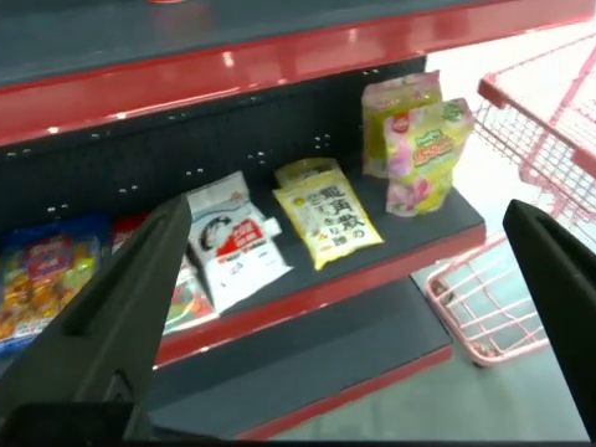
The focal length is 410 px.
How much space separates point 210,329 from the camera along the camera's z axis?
636 millimetres

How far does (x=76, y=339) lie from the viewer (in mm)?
77

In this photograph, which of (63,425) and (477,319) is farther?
(477,319)

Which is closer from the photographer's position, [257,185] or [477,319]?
[257,185]

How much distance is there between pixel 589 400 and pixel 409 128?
0.629 m

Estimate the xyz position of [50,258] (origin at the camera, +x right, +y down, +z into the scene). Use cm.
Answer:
(-40.3, 5.8, 68.2)

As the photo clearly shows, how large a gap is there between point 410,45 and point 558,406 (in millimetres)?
1050

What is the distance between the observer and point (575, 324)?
0.090m

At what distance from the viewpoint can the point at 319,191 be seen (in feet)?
2.536

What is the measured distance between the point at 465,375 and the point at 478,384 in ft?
0.128

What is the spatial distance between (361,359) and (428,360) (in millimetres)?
179

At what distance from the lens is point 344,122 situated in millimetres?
837

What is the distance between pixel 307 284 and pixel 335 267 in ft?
0.193

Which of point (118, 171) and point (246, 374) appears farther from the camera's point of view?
point (246, 374)

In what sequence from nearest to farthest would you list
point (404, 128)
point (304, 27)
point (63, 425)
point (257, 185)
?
1. point (63, 425)
2. point (304, 27)
3. point (404, 128)
4. point (257, 185)

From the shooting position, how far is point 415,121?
2.214 feet

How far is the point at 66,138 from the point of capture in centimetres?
65.6

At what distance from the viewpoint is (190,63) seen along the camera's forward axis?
34.4cm

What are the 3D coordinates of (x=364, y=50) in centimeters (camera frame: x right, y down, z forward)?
(6.2, -16.2, 38.3)

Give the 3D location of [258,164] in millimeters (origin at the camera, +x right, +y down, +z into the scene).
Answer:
(-79, -118, 832)

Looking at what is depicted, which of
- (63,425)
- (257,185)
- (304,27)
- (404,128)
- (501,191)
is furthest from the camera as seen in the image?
(501,191)

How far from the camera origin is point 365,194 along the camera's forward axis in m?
0.804

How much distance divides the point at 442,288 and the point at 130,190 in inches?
32.56
